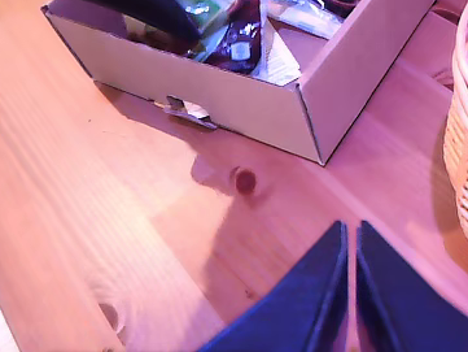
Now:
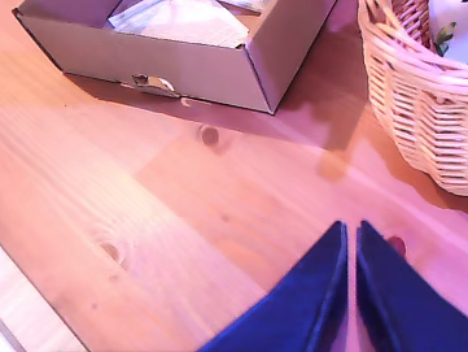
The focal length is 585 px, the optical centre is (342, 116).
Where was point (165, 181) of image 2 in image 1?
[185, 231]
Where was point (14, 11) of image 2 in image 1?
[44, 8]
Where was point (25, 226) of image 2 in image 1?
[19, 263]
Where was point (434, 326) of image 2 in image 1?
on the gripper
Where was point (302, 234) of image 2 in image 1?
hidden
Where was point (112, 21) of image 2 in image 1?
hidden
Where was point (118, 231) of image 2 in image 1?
[121, 289]
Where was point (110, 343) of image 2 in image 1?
out of view
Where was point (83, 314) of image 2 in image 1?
out of view
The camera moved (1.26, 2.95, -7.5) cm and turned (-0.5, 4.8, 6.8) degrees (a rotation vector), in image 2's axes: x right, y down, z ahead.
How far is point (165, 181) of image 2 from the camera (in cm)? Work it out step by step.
Same point in image 1: (185, 231)
Lens distortion: small
Without the rotation = (185, 231) rotated by (0.5, -4.8, -6.8) degrees = (147, 250)
Shift in y = 250 - 181 = 69 px
Pixels from centre = 250 - 116 = 134 px
Depth = (focal length * move down - pixels from centre * move ahead) / shift = (585 * 2.95 - 134 * (-7.5)) / 69 = (1725.75 - (-1005)) / 69 = 2730.75 / 69 = 39.6 cm
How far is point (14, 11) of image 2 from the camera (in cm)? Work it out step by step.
Same point in image 1: (44, 8)
Lens distortion: small
Without the rotation = (44, 8) rotated by (0.5, -4.8, -6.8) degrees = (-33, 38)
Shift in x = -33 - 14 = -47 px
Pixels from centre = -33 - 342 = -375 px
Depth = (focal length * move right - pixels from centre * move ahead) / shift = (585 * 1.26 - (-375) * (-7.5)) / (-47) = (737.1 - 2812.5) / (-47) = -2075.4 / (-47) = 44.2 cm
